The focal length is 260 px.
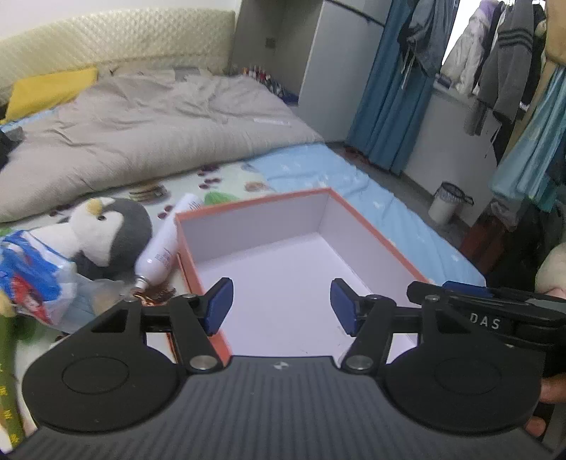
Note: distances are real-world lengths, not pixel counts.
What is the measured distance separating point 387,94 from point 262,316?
2296 mm

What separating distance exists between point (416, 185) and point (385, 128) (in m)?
0.59

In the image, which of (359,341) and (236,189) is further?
(236,189)

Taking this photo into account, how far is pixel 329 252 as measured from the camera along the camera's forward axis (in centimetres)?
54.9

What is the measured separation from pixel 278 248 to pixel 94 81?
1.58 metres

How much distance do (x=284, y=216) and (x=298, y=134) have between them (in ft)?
1.88

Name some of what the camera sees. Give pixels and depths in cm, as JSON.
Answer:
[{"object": "white bottle", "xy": [166, 248], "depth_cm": 41.5}, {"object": "orange-rimmed box", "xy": [371, 230], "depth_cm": 44.8}, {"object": "penguin plush", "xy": [110, 230], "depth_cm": 34.8}]

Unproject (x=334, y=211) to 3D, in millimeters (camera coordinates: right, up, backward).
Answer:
(104, 23, -527)

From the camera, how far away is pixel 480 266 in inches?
52.24

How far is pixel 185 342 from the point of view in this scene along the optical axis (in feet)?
0.22

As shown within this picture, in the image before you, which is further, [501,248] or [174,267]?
[501,248]

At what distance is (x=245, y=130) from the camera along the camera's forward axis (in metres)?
0.82

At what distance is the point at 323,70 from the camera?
1.78 m

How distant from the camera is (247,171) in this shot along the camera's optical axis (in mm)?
736

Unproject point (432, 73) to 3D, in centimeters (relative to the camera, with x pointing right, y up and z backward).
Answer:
(78.4, 78.0, -106.2)

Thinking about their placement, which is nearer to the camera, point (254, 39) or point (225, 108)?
point (225, 108)

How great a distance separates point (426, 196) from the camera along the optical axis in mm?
2134

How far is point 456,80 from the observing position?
1.14m
